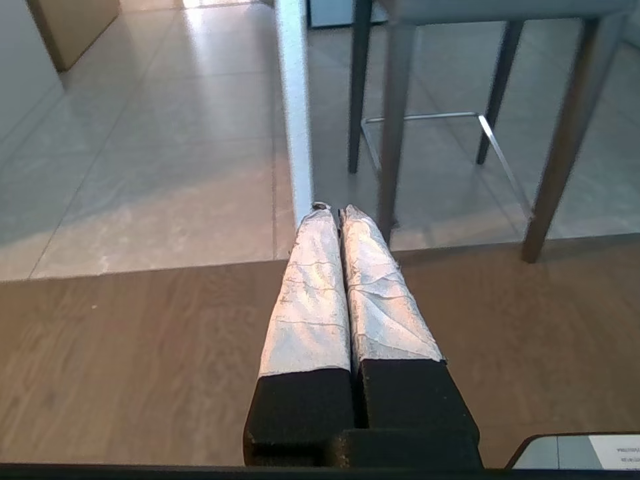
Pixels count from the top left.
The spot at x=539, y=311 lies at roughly 94.3 centimeters from the camera.
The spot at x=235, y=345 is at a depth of 88.8 centimeters.
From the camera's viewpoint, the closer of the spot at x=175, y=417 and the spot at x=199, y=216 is the spot at x=175, y=417.
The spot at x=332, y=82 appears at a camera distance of 184.1 centimeters.
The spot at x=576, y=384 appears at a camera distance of 82.0 centimeters.
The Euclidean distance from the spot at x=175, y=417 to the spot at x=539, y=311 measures 77.6 centimeters.
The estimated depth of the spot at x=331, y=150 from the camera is 144.6 centimeters.
